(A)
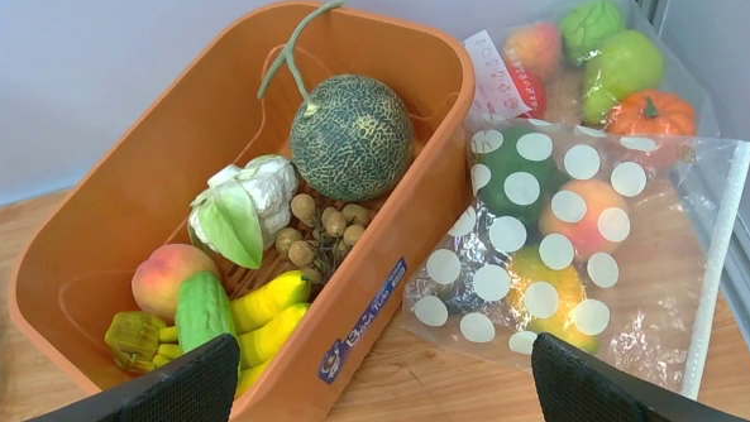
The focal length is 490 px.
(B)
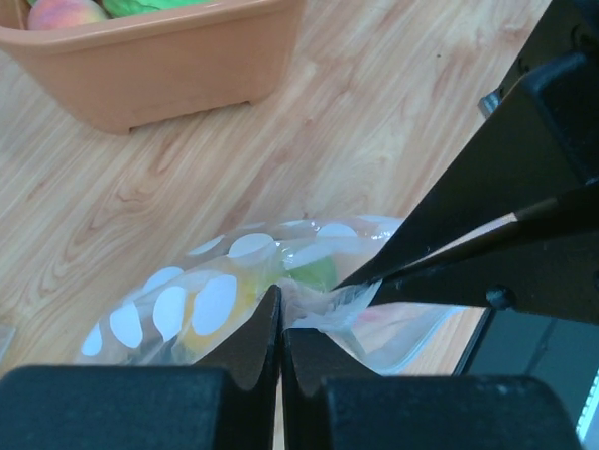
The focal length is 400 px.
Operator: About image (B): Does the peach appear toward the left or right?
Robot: left
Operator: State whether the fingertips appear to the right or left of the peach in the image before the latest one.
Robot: left
